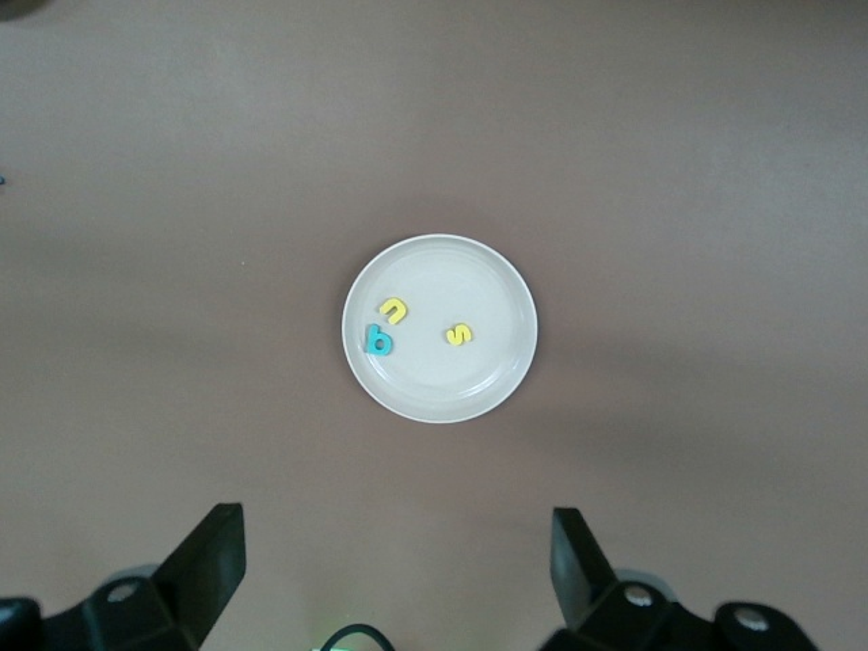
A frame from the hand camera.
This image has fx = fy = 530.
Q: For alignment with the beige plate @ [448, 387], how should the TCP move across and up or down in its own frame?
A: Right 2.6 cm, then down 5.1 cm.
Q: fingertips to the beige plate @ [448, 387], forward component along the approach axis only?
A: 40.1 cm.
